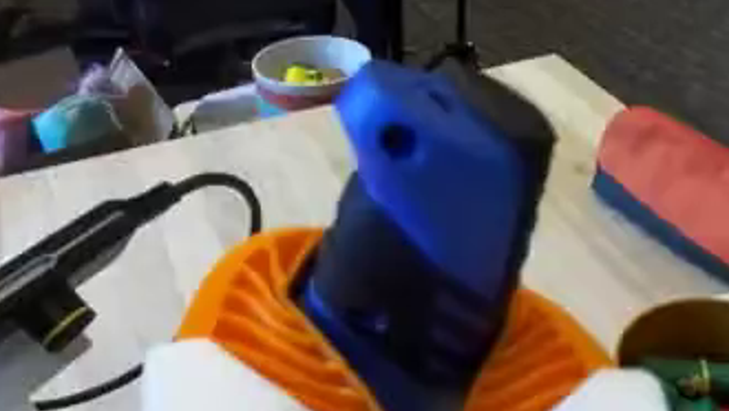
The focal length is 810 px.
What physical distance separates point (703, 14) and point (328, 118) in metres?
2.953

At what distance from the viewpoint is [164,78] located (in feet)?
6.976

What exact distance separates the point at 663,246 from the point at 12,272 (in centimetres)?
60.8

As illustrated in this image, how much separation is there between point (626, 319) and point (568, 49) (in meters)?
2.699

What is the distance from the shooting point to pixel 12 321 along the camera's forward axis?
0.260m

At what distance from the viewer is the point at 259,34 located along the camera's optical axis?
2.168 metres

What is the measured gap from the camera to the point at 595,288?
27.15 inches

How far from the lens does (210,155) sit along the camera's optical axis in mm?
890

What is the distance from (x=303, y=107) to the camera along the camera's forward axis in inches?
39.33

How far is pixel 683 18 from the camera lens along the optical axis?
3380 millimetres

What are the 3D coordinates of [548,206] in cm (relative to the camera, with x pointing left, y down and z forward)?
(-18.3, 0.1, 78.8)

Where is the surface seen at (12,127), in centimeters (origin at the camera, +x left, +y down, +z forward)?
(42.4, -9.4, 101.2)

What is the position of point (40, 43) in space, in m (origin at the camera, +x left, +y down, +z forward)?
(0.979, -0.492, 2.551)

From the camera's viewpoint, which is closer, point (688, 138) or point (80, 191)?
point (688, 138)

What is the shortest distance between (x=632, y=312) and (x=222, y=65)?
1678mm

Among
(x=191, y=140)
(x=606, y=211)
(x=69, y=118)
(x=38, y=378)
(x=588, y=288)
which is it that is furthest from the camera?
(x=69, y=118)

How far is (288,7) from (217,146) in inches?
53.06

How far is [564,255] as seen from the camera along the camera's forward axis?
0.728 meters

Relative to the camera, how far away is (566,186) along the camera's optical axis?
0.816 m

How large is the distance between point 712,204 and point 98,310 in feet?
1.751

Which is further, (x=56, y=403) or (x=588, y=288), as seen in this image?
(x=588, y=288)

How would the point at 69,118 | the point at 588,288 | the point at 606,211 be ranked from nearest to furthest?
the point at 588,288 → the point at 606,211 → the point at 69,118

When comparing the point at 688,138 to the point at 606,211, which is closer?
the point at 688,138
